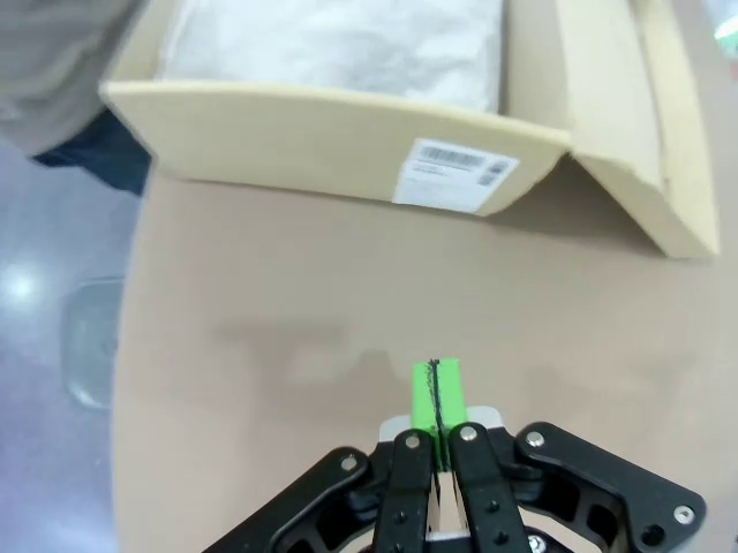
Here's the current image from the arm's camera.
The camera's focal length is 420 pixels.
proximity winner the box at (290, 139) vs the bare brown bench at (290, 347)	the box
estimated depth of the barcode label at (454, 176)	205 millimetres
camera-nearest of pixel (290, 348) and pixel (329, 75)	pixel (329, 75)
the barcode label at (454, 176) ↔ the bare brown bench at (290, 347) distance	140 millimetres
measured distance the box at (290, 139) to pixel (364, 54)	67 millimetres
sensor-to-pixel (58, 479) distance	1018 millimetres
